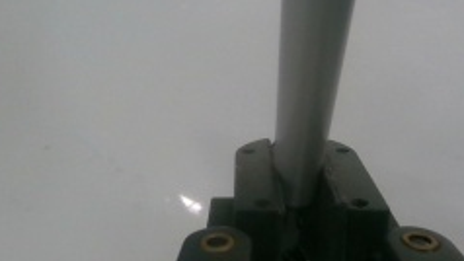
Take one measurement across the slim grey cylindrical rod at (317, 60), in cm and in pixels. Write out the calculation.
Actual size ≈ 1.1 cm
Endpoints: (279, 55), (342, 64)
Size in pixels = sqrt((342 - 279)^2 + (64 - 55)^2) = 64 px
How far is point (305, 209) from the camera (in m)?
0.097
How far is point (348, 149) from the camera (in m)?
0.101
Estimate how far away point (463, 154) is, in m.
0.129
